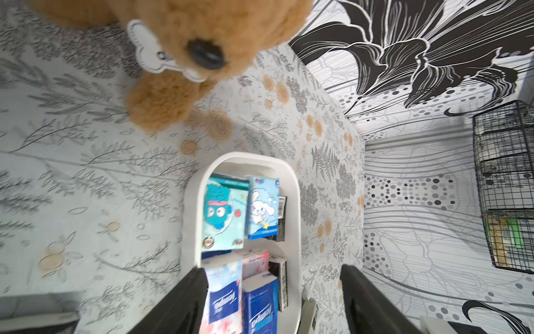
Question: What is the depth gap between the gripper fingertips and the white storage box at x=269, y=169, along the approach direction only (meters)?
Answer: 0.176

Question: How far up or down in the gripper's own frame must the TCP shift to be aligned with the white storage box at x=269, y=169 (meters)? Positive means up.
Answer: -0.035

